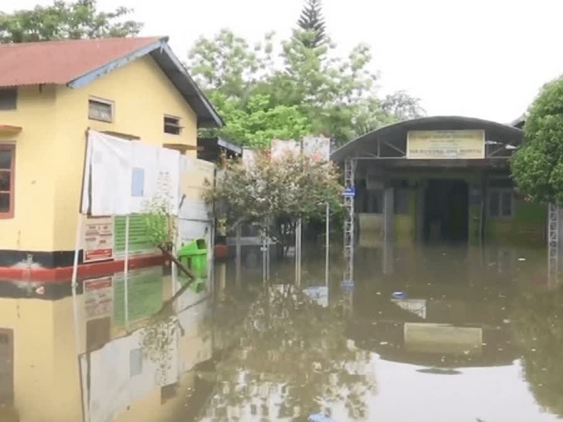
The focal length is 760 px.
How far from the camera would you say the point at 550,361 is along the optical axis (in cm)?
756

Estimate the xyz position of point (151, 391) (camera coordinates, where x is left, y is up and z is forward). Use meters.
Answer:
(1.08, -1.50, 6.30)

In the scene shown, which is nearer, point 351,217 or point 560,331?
point 560,331

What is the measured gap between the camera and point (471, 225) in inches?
1129

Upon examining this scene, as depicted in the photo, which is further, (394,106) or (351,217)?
(394,106)

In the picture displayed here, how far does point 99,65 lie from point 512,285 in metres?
8.48

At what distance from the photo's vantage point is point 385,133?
2394 cm

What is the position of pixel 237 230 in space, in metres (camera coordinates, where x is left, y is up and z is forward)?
(1.09, -0.48, 18.74)

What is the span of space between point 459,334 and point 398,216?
2093cm

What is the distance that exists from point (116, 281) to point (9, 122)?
3.41m

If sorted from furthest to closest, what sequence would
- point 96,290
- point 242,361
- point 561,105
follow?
1. point 561,105
2. point 96,290
3. point 242,361

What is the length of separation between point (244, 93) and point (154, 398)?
90.5 feet

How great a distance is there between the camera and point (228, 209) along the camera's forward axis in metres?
17.9

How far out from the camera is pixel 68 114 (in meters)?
13.4

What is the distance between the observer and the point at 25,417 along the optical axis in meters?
5.50

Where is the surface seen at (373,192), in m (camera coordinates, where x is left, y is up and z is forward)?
(-3.73, 0.76, 30.45)

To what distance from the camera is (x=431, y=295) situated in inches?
482

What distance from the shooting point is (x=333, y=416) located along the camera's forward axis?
5.64 metres

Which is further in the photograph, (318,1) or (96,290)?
(318,1)

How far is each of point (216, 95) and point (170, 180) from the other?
52.2 feet

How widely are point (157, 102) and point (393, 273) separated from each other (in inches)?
250

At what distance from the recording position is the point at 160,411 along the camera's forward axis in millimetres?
5710

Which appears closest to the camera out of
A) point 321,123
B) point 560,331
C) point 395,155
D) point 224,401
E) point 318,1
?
point 224,401
